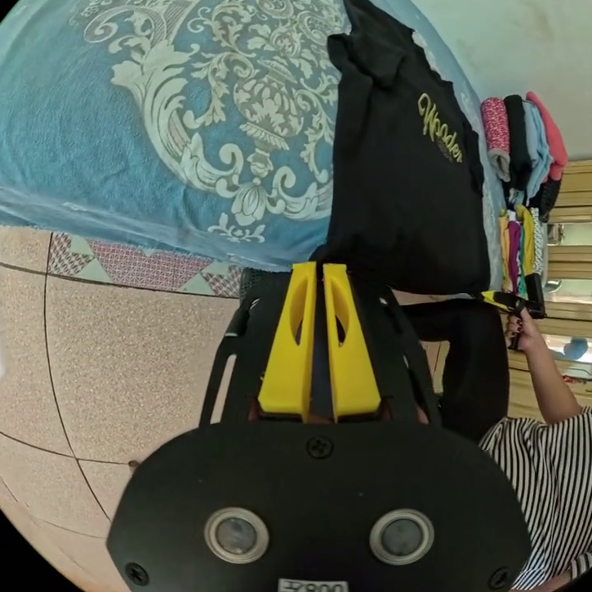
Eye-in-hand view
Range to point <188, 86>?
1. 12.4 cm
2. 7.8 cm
1

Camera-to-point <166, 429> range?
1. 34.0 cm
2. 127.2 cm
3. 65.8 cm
3

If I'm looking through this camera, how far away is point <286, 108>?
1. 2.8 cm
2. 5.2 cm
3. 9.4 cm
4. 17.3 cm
4

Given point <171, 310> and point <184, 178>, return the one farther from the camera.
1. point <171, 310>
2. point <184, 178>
1

